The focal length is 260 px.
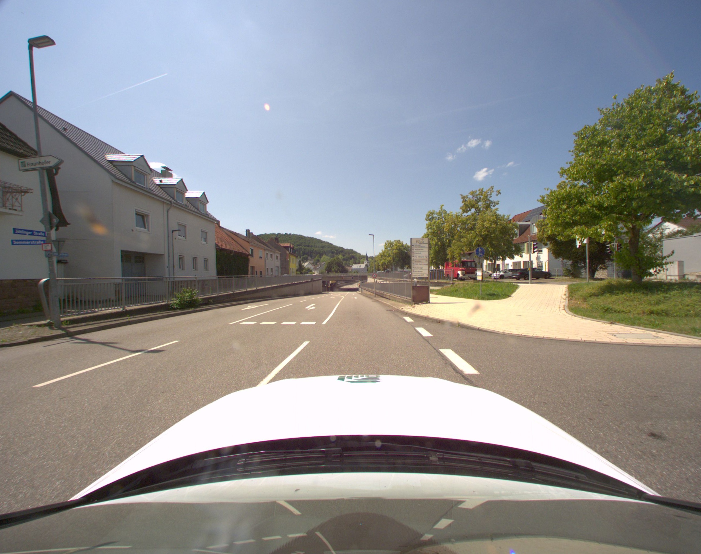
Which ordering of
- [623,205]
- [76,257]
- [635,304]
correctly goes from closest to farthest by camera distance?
[635,304], [623,205], [76,257]

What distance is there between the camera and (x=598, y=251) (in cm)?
2490

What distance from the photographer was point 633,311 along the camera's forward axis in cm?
793

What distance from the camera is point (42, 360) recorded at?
16.5ft

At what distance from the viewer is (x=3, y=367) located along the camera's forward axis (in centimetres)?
465

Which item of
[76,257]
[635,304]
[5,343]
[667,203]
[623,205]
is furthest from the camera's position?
[76,257]

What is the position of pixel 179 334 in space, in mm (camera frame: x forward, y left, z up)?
(7644, 5123, -1702)

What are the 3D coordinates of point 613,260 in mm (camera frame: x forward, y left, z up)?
(10816, -10631, 604)

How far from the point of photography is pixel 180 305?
13490 mm

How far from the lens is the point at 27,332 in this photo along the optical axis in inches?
280

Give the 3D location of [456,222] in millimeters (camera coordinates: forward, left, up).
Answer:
(25309, -9743, 5077)

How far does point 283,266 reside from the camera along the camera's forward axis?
241ft

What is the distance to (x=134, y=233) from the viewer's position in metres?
18.2

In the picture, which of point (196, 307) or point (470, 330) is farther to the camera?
point (196, 307)

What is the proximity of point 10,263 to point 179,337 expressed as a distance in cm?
1105

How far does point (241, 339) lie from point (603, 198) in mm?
13172

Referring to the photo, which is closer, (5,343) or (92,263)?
(5,343)

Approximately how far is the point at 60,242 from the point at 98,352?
11644 millimetres

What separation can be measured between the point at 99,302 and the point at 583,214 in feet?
62.2

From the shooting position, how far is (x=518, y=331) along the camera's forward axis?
7.25 m

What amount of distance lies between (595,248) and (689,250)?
17.8 feet

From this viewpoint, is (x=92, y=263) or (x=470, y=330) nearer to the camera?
(x=470, y=330)

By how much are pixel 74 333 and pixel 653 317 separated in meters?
16.2
